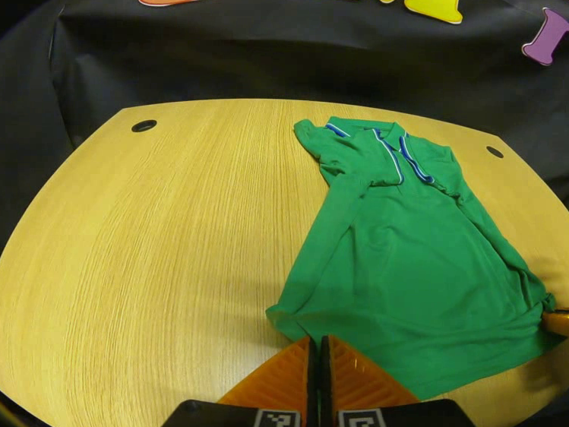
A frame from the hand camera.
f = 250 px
Prompt: What's the depth to pixel (320, 287)? In centimeters, please.
Response: 16.4 cm

Prompt: I wonder if pixel (406, 102) is further away from the camera than pixel (287, 329). Return a boolean.
Response: true

Prompt: Tell me the distance from the camera to pixel (185, 93). In centimeters, please.
Response: 46.9 cm

Prompt: how far apart pixel (165, 308) and pixel (287, 329)
In centimeters, please.
Response: 9.4 cm

Prompt: Distance of pixel (410, 104) from the lens? In centimeters, please.
Response: 48.2 cm

Prompt: How far do you reckon pixel (320, 287) is from pixel (406, 102)? In centimeters, please.
Response: 55.6 cm

Prompt: How far does pixel (165, 308) lie from the point of view of this shot? In centimeters, please.
Response: 15.3 cm

